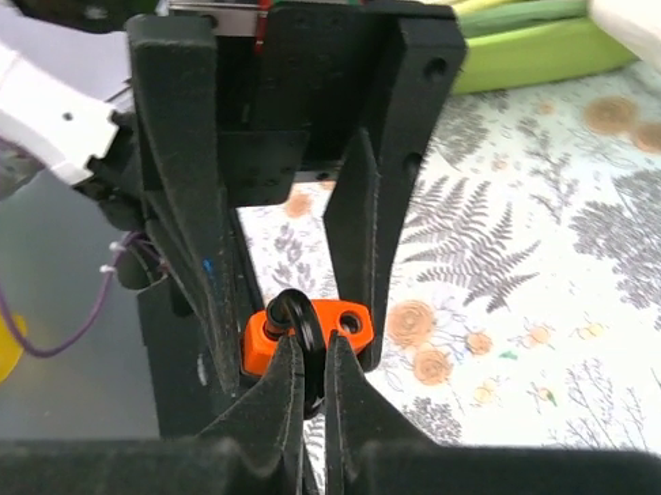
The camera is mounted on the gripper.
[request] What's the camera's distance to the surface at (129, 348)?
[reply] 53.3 cm
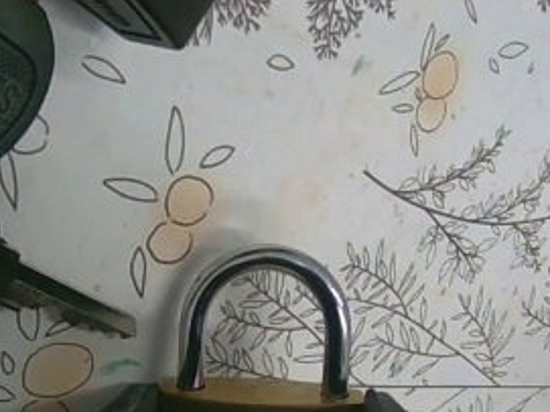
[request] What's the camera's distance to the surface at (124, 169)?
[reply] 13.0 cm
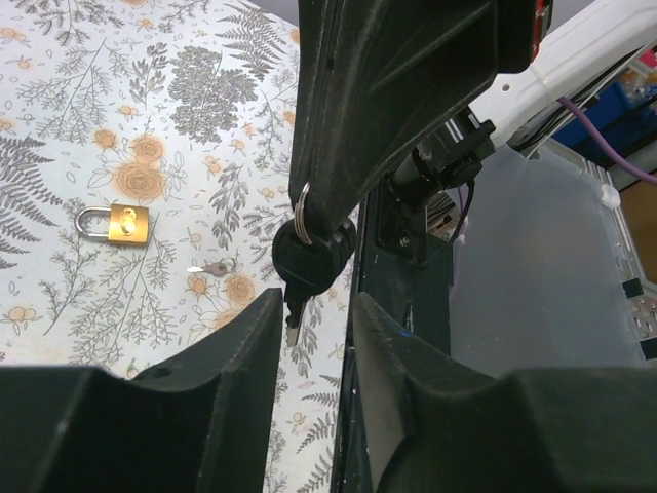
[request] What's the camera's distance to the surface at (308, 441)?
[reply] 34.2 cm
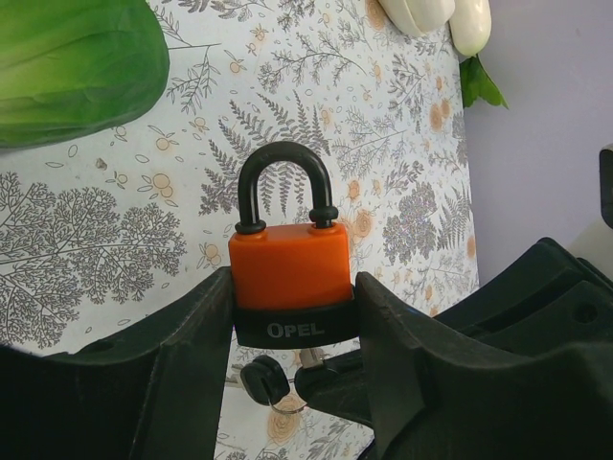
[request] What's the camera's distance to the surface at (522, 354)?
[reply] 14.2 cm
